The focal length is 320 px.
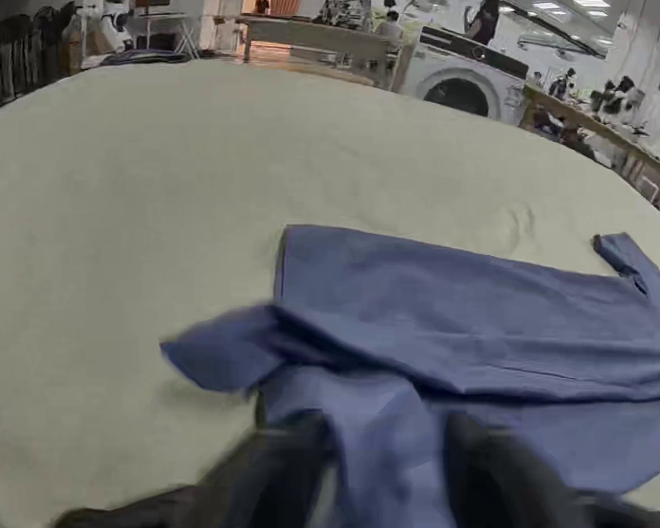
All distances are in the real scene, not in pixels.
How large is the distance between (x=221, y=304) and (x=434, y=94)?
1.597 meters

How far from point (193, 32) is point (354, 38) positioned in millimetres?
4979

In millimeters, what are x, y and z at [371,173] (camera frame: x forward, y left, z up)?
(394, -51, 115)

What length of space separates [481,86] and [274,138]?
55.20 inches

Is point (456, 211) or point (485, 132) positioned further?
point (485, 132)

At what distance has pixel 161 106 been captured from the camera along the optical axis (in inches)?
18.49

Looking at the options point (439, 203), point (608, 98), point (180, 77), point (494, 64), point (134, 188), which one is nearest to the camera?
point (134, 188)

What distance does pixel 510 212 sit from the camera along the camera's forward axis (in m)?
0.396

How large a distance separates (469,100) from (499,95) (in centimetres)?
15.9

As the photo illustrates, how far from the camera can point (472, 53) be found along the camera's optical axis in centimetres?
122.0

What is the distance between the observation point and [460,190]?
411mm

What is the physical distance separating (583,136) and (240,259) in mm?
5008

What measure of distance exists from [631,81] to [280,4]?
5.993 meters

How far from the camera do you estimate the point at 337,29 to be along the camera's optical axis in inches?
51.56

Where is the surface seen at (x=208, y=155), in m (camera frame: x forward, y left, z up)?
(0.354, 0.145, 0.126)

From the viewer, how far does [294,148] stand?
40.8cm

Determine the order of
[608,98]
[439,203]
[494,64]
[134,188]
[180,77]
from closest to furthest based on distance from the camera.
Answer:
[134,188] → [439,203] → [180,77] → [494,64] → [608,98]

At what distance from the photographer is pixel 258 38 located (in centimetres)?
142.6

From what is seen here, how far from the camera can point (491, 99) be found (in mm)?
1356

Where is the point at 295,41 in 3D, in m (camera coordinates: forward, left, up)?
(1.399, 0.211, 1.129)

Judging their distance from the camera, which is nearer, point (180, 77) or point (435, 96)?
point (180, 77)

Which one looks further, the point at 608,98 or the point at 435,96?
the point at 608,98

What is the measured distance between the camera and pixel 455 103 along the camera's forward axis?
1436mm
